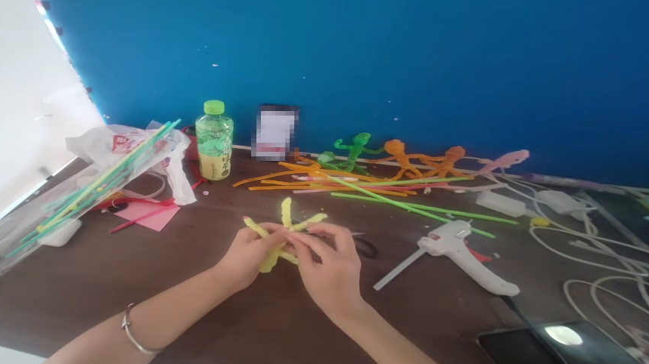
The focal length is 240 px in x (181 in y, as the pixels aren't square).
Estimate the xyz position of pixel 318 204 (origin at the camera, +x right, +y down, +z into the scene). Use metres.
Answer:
(-0.013, 0.054, 0.487)

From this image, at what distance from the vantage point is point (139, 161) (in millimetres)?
336

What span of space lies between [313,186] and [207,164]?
0.705 feet

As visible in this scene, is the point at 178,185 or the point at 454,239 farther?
the point at 454,239

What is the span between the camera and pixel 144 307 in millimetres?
226

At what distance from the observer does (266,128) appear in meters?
0.449

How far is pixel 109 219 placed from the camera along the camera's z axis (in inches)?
12.52

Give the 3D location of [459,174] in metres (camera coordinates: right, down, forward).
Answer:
(0.248, -0.028, 0.628)

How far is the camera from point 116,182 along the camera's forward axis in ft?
1.031

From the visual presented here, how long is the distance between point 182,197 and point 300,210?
0.211 metres

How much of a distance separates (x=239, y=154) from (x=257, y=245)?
29.5 cm

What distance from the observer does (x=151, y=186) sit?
1.270 feet

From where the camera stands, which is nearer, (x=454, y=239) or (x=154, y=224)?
(x=154, y=224)

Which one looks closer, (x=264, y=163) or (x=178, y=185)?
(x=178, y=185)

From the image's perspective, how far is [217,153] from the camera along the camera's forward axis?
1.218 ft

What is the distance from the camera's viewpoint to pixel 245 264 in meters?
0.292

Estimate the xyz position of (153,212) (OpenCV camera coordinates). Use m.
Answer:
(-0.276, 0.076, 0.354)

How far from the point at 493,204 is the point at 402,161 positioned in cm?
16.8

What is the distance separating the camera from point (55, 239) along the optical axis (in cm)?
25.1

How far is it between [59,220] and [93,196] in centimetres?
6.4

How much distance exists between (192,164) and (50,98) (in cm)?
31.0
